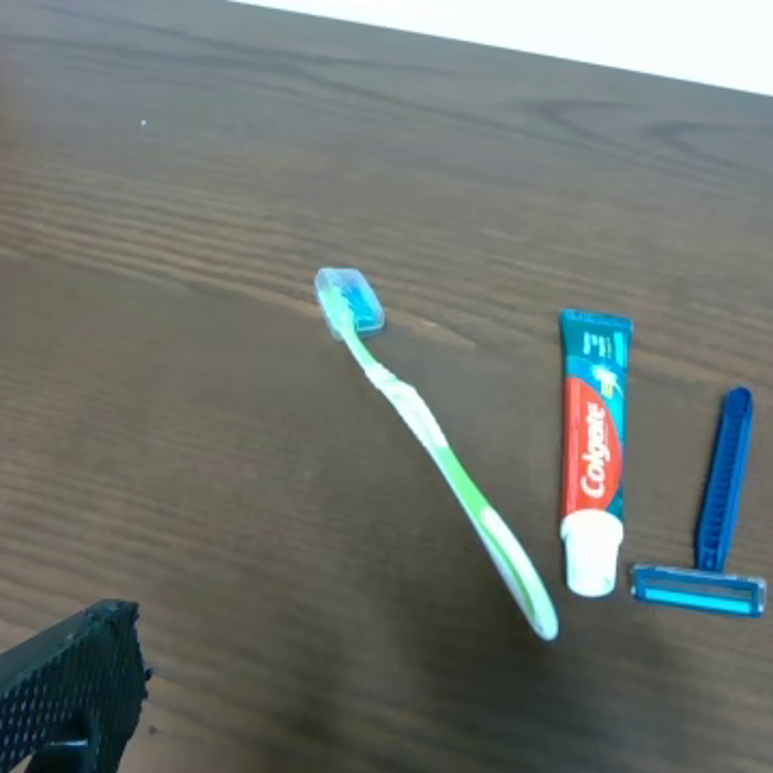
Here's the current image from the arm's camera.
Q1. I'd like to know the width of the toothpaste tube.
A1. Around 21 mm across.

